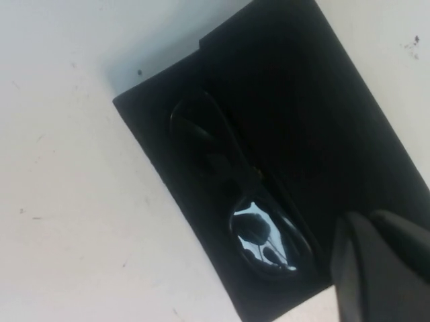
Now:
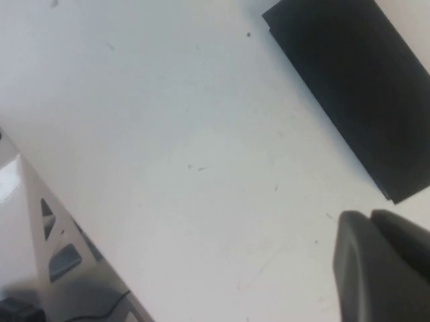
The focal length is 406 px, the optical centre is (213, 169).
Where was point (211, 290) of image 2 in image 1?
out of view
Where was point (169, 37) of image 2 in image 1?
[42, 38]
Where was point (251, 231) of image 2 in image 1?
[83, 303]
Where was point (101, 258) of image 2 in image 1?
out of view
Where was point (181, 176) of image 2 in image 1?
[11, 215]
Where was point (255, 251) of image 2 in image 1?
out of view
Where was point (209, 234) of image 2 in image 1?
[28, 296]
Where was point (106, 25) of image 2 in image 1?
out of view
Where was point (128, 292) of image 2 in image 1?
out of view
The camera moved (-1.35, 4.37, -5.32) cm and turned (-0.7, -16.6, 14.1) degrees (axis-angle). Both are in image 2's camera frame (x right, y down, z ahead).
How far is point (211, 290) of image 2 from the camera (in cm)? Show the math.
Match in image 1: out of view, so can't triangulate
Depth by eye ≈ 35.6 cm
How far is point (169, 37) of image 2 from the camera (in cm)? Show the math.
Match in image 1: (42, 38)
Lens distortion: small
Corrected for the turn = (42, 38) rotated by (0.7, 16.6, -14.1) degrees = (143, 72)
Disparity in y = 72 - 37 = 35 px
Pixels from centre = 72 - 169 = -97 px
Depth = (focal length · move down - pixels from centre · move ahead) / disparity = (406 · 4.37 - (-97) · (-5.32)) / 35 = (1774.22 - 516.04) / 35 = 1258.18 / 35 = 35.9 cm
